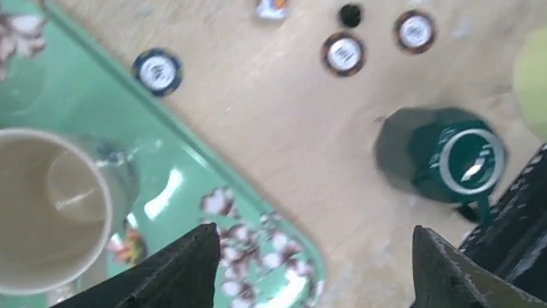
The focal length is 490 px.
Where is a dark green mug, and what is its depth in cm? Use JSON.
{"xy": [438, 149], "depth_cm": 34.5}
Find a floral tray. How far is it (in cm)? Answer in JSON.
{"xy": [64, 90], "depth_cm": 39.1}
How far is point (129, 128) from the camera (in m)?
0.404
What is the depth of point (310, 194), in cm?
44.2
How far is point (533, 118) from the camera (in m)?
0.312
